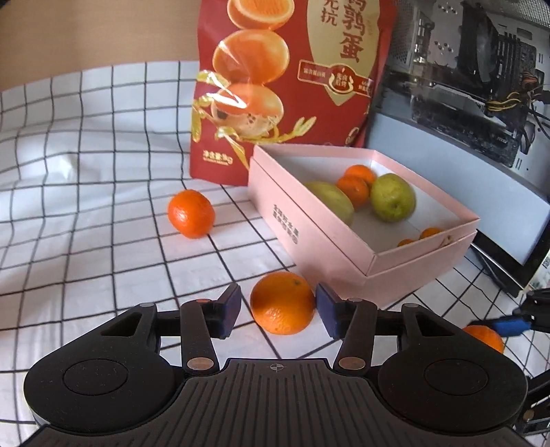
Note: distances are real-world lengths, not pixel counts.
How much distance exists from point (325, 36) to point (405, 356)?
0.33 metres

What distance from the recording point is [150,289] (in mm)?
178

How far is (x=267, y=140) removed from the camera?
301 millimetres

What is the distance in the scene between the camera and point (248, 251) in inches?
9.24

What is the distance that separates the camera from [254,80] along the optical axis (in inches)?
10.37

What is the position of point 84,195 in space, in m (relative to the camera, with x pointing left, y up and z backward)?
(0.225, 0.038, -0.239)

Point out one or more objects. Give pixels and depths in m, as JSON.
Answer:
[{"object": "checked tablecloth", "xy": [86, 206], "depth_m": 0.244}, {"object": "mandarin", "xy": [282, 303], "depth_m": 0.124}]

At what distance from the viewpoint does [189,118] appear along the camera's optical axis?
33.8 centimetres

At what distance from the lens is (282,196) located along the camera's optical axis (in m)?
0.23

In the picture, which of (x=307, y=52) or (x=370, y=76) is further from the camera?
(x=370, y=76)

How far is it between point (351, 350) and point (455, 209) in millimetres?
277

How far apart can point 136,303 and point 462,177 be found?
38.2 centimetres

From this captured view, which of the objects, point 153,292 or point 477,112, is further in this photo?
point 477,112

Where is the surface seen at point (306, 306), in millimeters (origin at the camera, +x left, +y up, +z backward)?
(-16, -41, -129)

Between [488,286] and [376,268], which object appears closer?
[376,268]

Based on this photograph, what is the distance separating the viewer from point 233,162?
1.044 feet

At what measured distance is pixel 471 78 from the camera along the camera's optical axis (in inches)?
9.16

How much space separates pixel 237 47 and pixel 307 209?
0.21 meters
